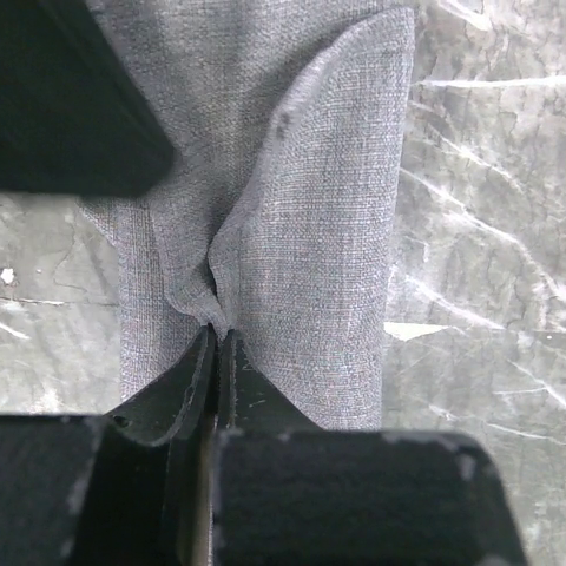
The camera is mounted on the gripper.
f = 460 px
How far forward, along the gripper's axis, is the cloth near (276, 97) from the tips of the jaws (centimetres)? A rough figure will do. 5 centimetres.
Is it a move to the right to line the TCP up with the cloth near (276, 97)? Yes.
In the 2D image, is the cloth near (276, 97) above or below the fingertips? Above.
